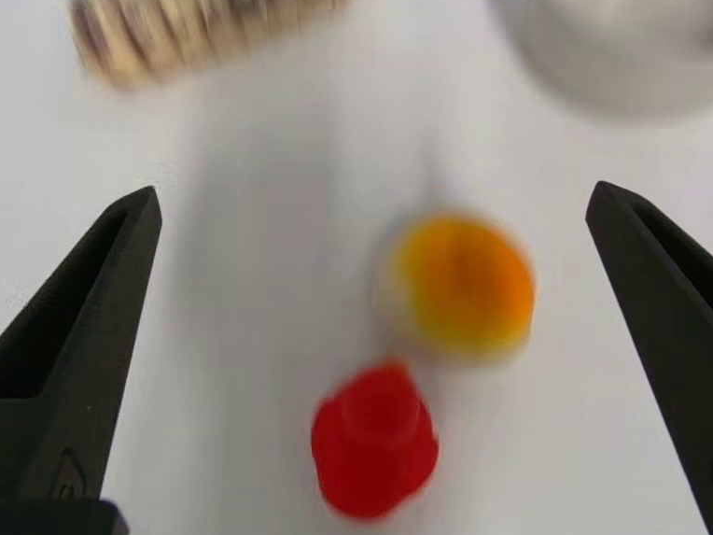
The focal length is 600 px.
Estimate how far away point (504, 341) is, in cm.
21.4
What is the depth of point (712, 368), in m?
0.085
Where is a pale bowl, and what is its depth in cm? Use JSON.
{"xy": [672, 2], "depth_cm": 30.5}
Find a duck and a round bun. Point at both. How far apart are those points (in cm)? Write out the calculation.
Duck: at (373, 441), depth ≈ 19.8 cm
Round bun: at (461, 287), depth ≈ 21.6 cm
Gap across the image ≈ 5.9 cm
Depth gap = 21.6 − 19.8 = 1.8 cm
Distance = √(gap across the image² + depth gap²) = √(5.9² + 1.8²) = 6.2 cm
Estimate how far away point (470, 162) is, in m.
0.284
